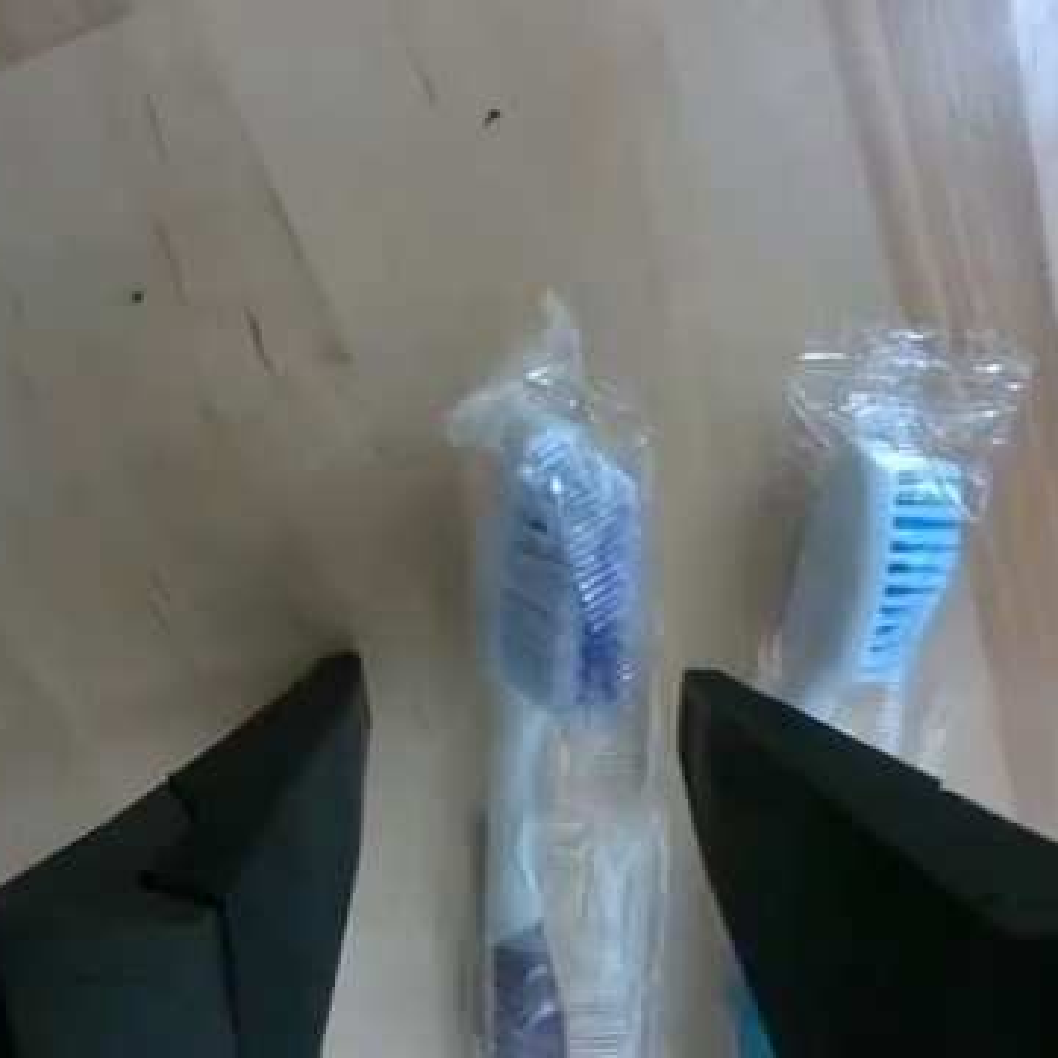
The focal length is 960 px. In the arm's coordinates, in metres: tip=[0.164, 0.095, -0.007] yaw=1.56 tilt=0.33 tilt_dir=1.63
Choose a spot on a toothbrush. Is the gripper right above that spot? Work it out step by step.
Toothbrush: at (877, 562)
Going straight down, the gripper lands at: (525, 703)
Error right in the picture ≈ 0.037 m
Error up in the picture ≈ 0.017 m
Picture right, in the arm's axes = (cos(yaw), sin(yaw)) = (cos(1.56), sin(1.56)) = (0.011, 1.000)
Picture up, in the arm's axes = (-sin(yaw), cos(yaw)) = (-1.000, 0.011)
Move = error right * picture right + error up * picture up = 0.037 * (0.011, 1.000) + 0.017 * (-1.000, 0.011) = (-0.017, 0.037) m
Target = tip + move = (0.164, 0.095) + (-0.017, 0.037) = (0.147, 0.132) m
Distance to move = sqrt((-0.017)^2 + 0.037^2) = 0.041 m
Lined up (within 0.02 m)? 0.041 >= 0.02, so no
